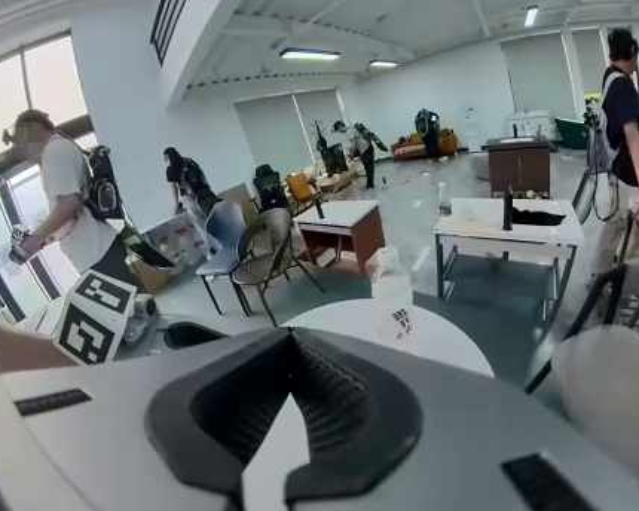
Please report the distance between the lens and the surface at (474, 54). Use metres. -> roughly 3.18 meters
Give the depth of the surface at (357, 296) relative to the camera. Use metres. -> roughly 1.63 meters
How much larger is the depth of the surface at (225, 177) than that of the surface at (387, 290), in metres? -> roughly 3.33 meters
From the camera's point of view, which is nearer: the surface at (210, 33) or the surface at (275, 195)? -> the surface at (210, 33)
